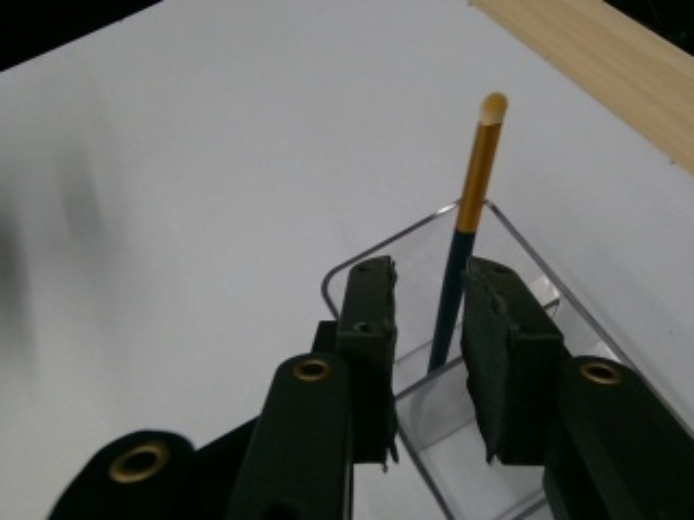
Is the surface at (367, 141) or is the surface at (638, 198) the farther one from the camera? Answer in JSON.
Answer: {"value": "surface at (367, 141)"}
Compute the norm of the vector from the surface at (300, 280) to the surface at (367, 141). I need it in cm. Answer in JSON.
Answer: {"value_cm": 10.8}
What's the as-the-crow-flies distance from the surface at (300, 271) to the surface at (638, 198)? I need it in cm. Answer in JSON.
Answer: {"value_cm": 19.5}
